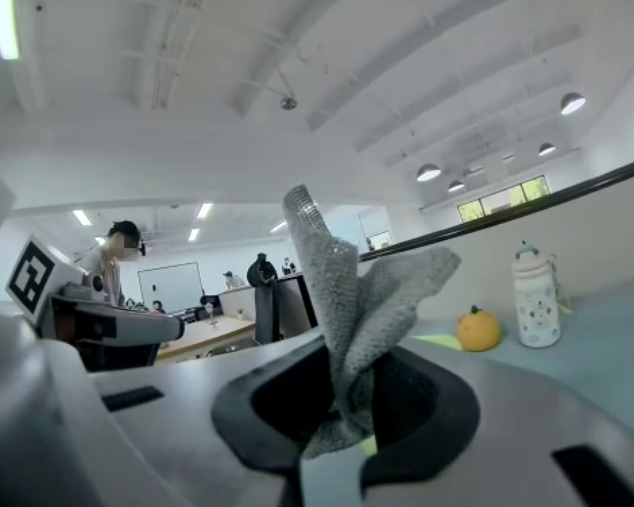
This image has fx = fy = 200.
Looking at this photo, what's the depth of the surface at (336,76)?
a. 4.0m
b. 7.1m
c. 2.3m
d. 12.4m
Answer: c
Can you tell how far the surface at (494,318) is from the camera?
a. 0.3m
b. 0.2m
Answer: a
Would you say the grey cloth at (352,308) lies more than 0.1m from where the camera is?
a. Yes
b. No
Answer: b
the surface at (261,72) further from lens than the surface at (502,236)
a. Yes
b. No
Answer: a
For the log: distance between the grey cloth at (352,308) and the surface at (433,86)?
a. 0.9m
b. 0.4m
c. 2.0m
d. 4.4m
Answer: d
